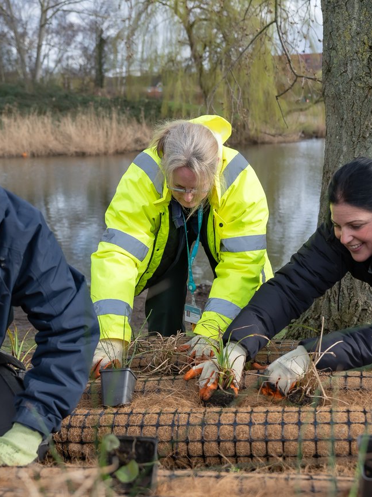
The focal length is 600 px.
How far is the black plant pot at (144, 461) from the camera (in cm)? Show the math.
Edge pixels: (132, 436), (132, 494)
Physical size ≈ 17.0 cm
Apparent size = 494 − 436 = 58 px
Depth = focal length × physical size / apparent size = 600 × 17.0 / 58 = 175.9 cm
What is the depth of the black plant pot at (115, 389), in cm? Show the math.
Edge pixels: (118, 368), (118, 406)
Physical size ≈ 16.4 cm
Apparent size = 406 − 368 = 38 px
Depth = focal length × physical size / apparent size = 600 × 16.4 / 38 = 258.9 cm
